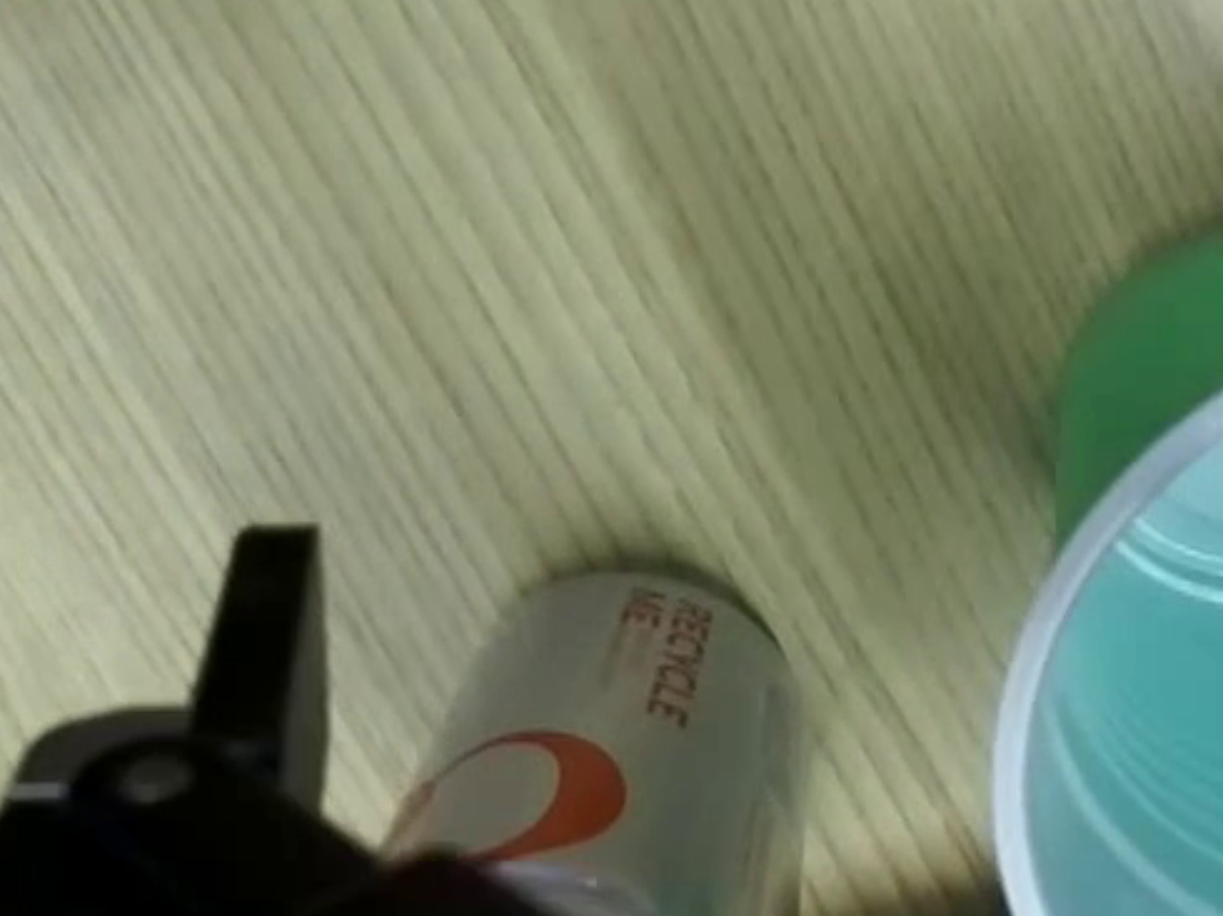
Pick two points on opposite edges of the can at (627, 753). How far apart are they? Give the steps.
True span ≈ 5.3 cm
Opposite edges: (467, 672), (799, 841)
Apparent span = √((799 - 467)² + (841 - 672)²) = 373 px
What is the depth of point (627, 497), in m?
0.30
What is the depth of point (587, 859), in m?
0.21
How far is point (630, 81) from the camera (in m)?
0.28
